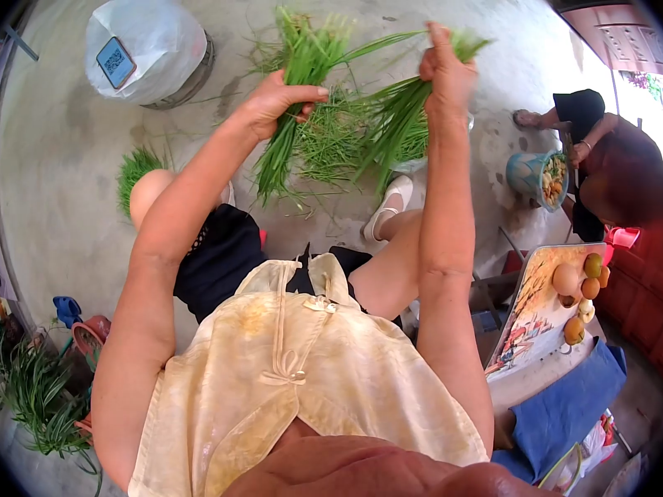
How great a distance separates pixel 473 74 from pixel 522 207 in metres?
0.97

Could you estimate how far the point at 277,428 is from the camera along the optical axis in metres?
0.16

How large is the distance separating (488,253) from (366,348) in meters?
0.99

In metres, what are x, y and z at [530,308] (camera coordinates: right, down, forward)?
(0.468, 0.144, 0.452)

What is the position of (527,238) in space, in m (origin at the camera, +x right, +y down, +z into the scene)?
(1.012, -0.044, 1.028)

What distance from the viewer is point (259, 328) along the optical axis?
270 millimetres

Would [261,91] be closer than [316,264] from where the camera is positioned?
Yes

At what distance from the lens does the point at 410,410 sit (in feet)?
0.61

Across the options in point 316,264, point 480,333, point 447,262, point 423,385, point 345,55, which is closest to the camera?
point 423,385

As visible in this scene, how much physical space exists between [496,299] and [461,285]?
101.4cm

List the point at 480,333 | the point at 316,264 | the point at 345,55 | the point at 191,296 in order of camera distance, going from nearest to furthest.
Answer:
the point at 345,55
the point at 191,296
the point at 316,264
the point at 480,333

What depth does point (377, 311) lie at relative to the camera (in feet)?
1.56

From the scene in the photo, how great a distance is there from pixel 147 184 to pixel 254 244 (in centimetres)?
26.3

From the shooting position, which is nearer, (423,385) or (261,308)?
(423,385)

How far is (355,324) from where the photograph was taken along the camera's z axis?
0.30 metres

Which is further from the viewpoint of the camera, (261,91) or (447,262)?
(447,262)

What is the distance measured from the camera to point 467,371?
213 millimetres

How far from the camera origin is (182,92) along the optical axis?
56.9 cm

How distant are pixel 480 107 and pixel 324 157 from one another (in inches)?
26.73

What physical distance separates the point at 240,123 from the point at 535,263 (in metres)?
0.58

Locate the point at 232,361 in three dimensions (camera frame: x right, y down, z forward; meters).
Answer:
(-0.090, 0.104, 0.204)

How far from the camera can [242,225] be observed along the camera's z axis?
52.1cm

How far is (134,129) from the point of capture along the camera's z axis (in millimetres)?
623
